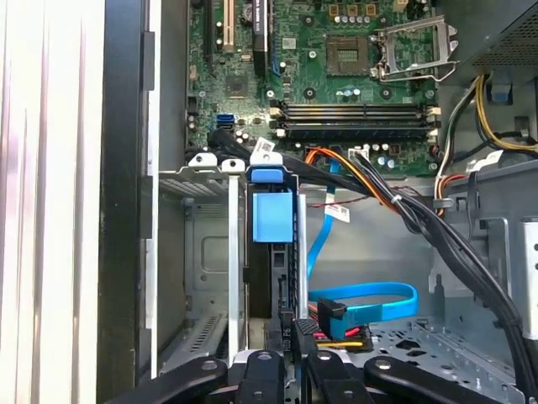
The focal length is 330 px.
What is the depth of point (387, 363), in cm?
10.9
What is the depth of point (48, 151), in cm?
34.3
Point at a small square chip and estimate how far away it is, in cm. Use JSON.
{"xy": [236, 83], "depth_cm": 32.9}
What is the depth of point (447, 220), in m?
0.293
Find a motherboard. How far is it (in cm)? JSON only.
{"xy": [284, 76], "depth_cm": 33.0}
